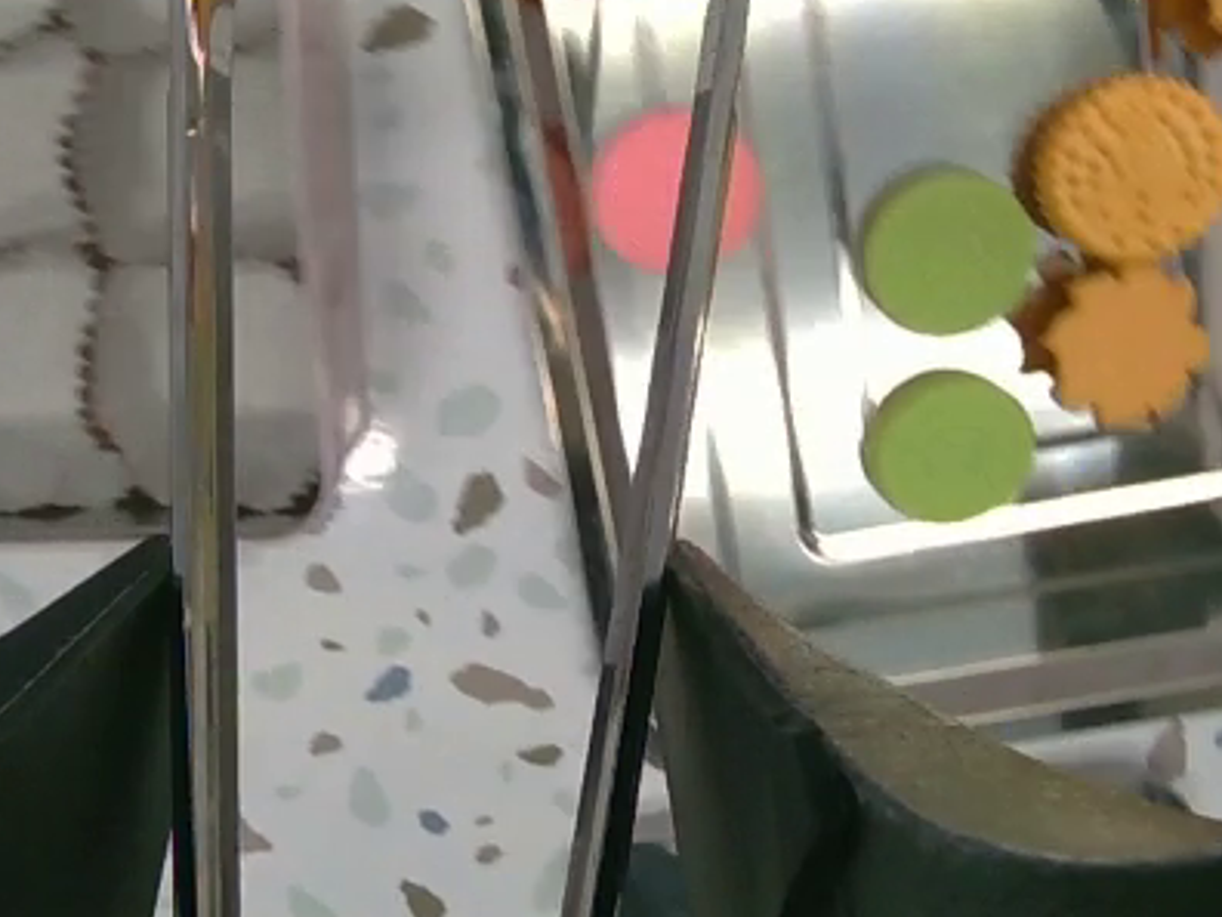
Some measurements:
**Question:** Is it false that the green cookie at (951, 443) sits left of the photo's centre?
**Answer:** Yes

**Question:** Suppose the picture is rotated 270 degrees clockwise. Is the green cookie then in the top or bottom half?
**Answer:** Top

